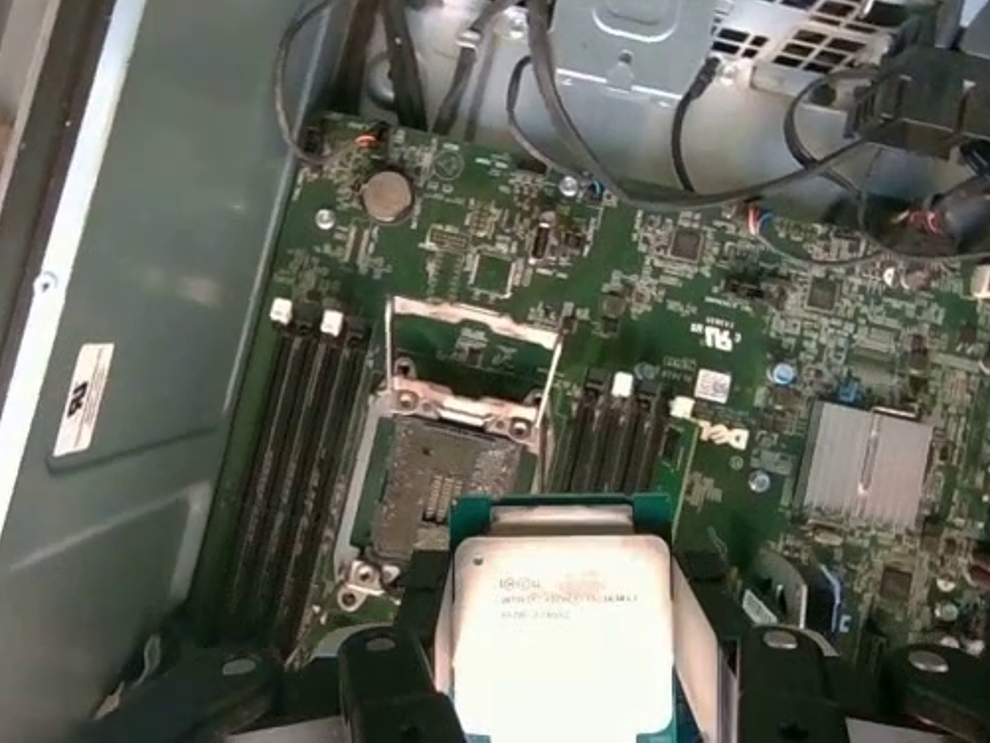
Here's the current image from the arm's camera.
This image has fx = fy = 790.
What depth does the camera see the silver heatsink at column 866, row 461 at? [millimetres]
302 mm

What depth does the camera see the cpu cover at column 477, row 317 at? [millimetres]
317 mm

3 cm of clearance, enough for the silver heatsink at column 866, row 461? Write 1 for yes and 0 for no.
0

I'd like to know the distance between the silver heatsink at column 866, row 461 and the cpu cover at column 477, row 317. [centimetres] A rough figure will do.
16 cm

